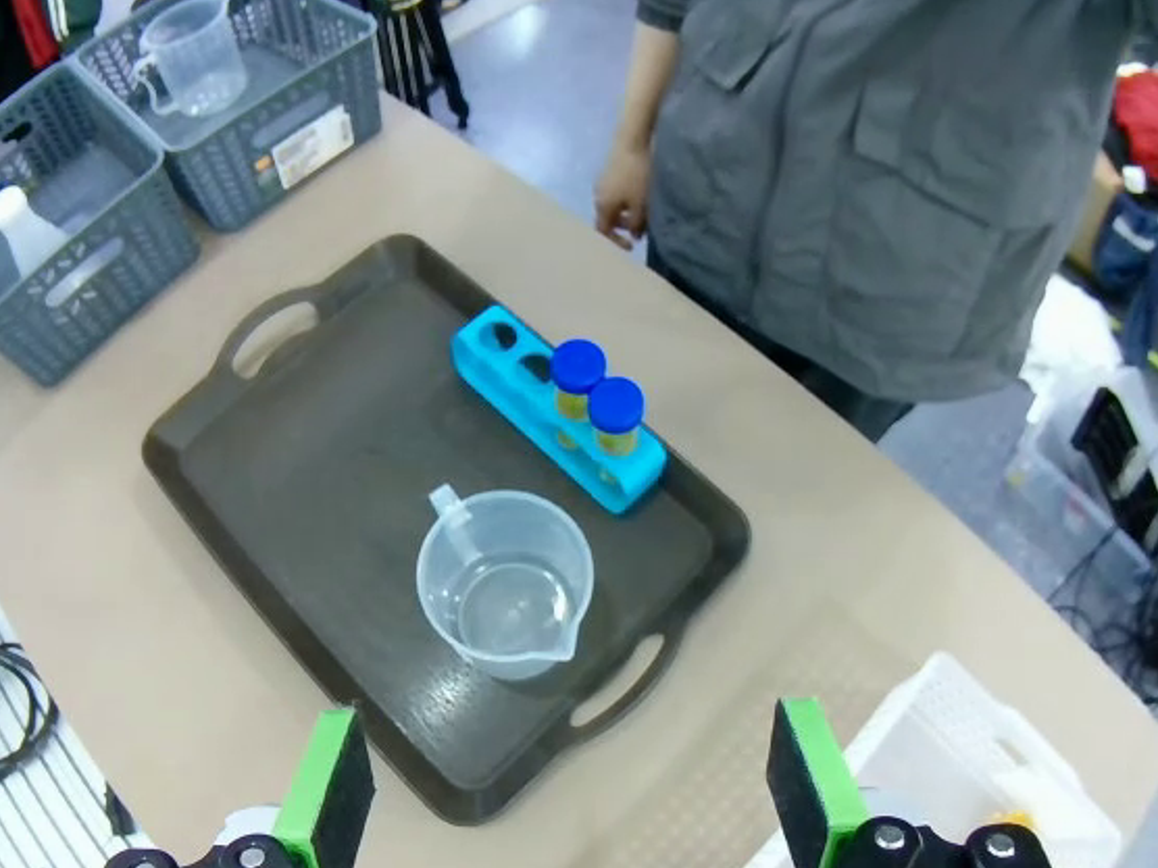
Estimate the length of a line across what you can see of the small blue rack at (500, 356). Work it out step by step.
True size ≈ 17.4 cm
Edges: (468, 324), (648, 488)
Size in pixels = √((648 - 468)² + (488 - 324)²) = 244 px
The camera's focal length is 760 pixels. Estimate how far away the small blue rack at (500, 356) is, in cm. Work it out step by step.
Distance from the camera = focal length · true size / size in pixels = 760 · 17.4 / 244 = 54.2 cm
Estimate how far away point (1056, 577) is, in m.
1.43
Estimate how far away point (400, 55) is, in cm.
139.8
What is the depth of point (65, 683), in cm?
48.7
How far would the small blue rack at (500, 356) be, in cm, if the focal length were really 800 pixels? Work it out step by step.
Distance from the camera = focal length · true size / size in pixels = 800 · 17.4 / 244 = 57.0 cm
